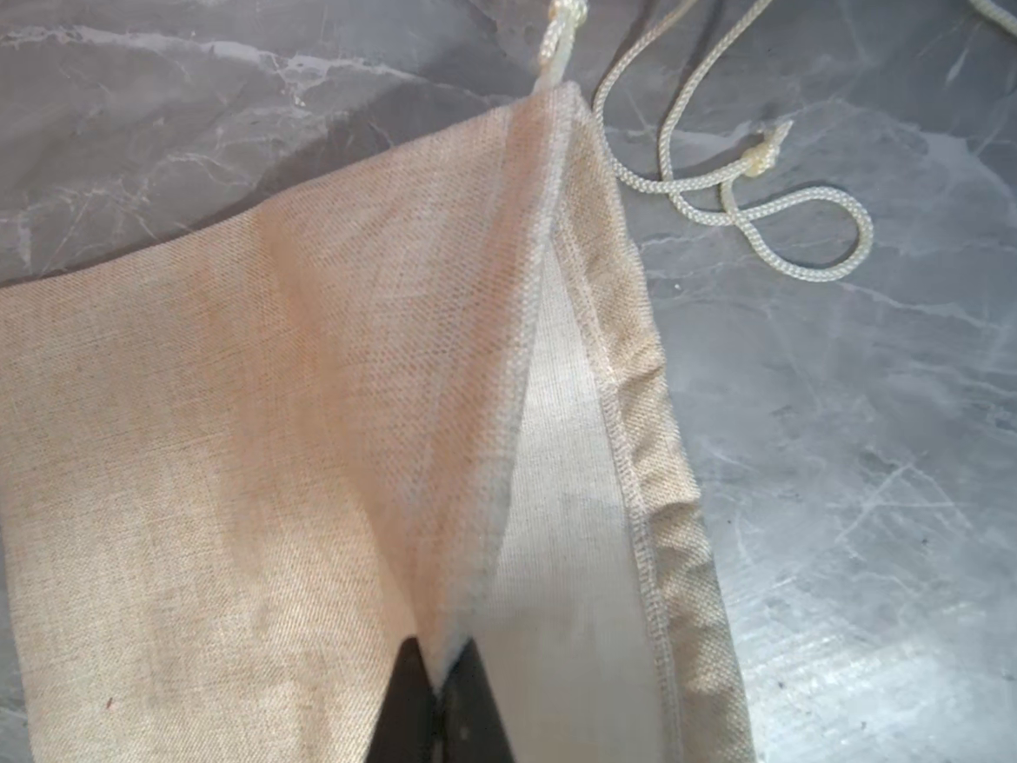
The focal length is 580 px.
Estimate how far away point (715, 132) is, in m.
0.191
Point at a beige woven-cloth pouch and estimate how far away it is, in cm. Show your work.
Pixel: (242, 507)
Edge pixels: (12, 610), (688, 468)
Size in the image = √((688 - 12)² + (610 - 468)²) = 691 px
Real size ≈ 24.2 cm
Distance = focal length × real size / size in the image = 580 × 24.2 / 691 = 20.3 cm
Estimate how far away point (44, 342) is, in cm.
21.9
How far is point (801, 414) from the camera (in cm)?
18.3
